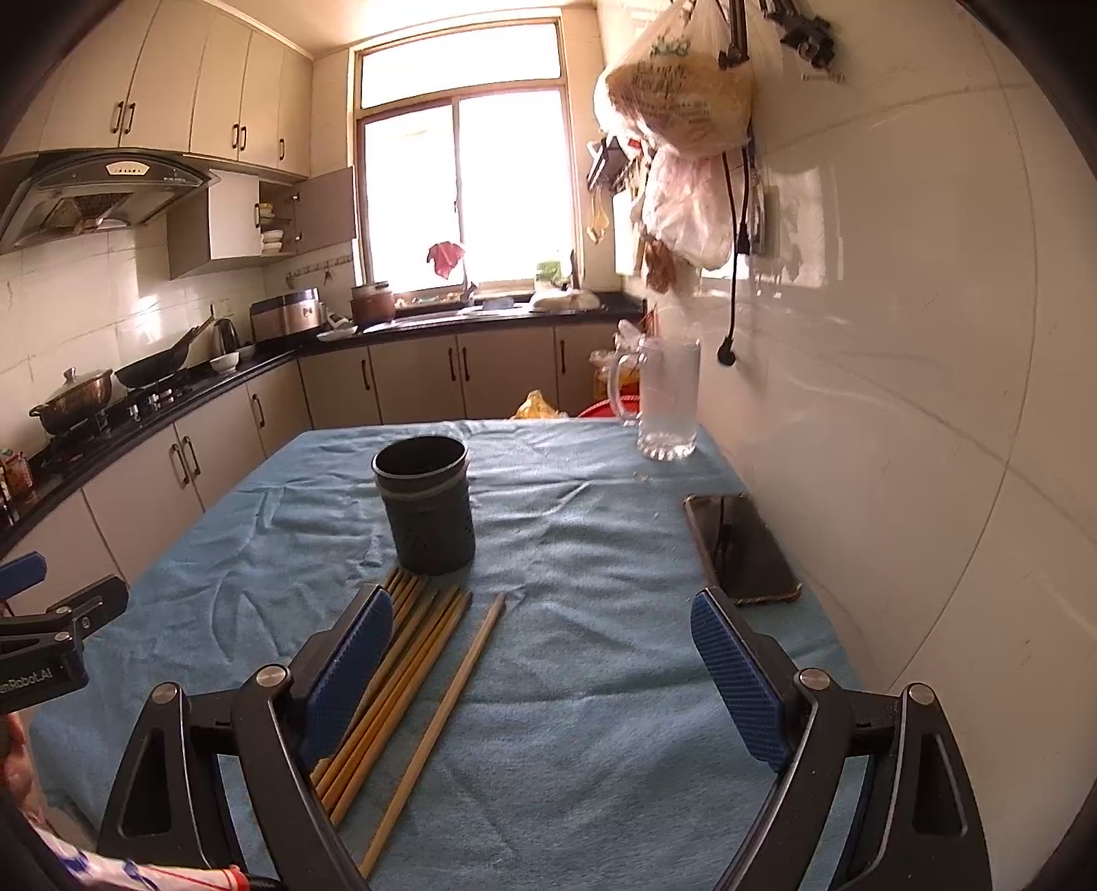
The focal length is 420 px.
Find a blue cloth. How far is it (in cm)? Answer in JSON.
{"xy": [592, 759], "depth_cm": 19.9}
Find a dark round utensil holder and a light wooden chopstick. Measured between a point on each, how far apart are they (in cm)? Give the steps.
Dark round utensil holder: pixel (420, 478), depth ≈ 30.9 cm
Light wooden chopstick: pixel (478, 645), depth ≈ 28.0 cm
Gap in the image plane ≈ 12.7 cm
Depth gap = 30.9 - 28.0 = 2.9 cm
Straight-line distance = √(gap in the image plane² + depth gap²) = √(12.7² + 2.9²) = 13.0 cm
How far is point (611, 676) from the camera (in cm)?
25.5
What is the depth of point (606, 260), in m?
1.784
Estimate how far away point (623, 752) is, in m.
0.200
